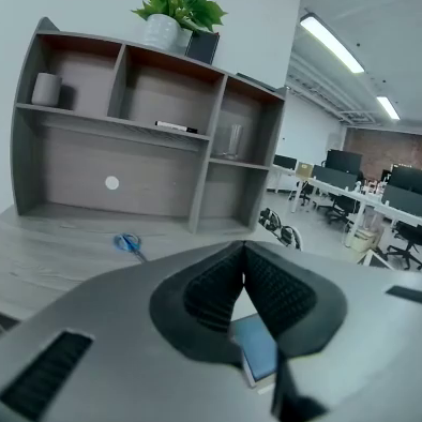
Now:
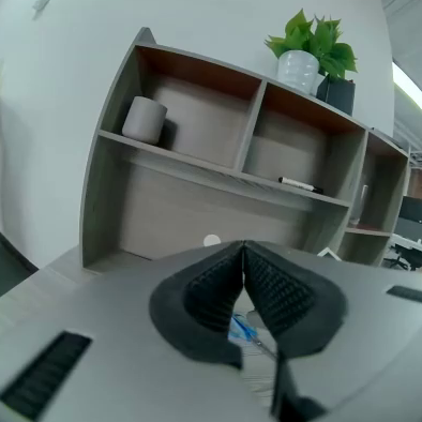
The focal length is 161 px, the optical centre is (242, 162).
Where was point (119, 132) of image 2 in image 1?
[29, 102]
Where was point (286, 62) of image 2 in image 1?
[149, 25]
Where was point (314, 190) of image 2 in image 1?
[187, 130]
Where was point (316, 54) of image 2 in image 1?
[175, 14]
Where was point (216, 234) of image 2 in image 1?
[115, 175]
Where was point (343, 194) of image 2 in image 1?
[208, 131]
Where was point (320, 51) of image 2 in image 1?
[181, 12]
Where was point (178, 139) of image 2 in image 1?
[76, 100]
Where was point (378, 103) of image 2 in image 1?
[267, 54]
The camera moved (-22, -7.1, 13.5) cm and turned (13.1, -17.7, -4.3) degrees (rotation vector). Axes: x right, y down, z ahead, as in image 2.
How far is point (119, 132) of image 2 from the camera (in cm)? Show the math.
Match in image 1: (29, 102)
Lens distortion: too large to triangulate
Estimated depth ≈ 32.9 cm
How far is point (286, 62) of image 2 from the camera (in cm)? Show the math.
Match in image 1: (149, 25)
Lens distortion: too large to triangulate
Estimated depth ≈ 34.4 cm
